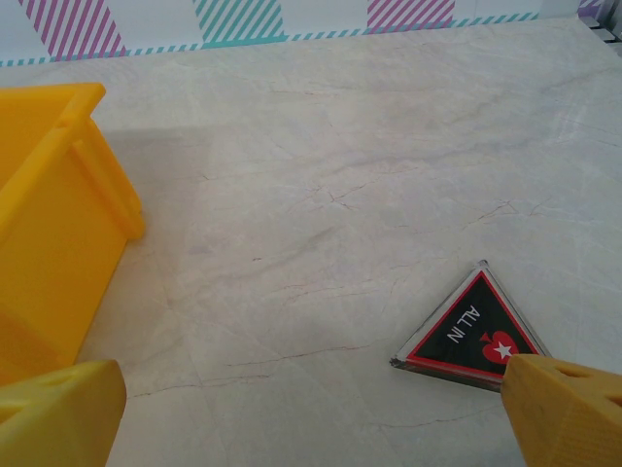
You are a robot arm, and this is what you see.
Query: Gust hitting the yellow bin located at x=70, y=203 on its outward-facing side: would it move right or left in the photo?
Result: Right.
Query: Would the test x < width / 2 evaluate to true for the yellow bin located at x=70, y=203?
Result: Yes.
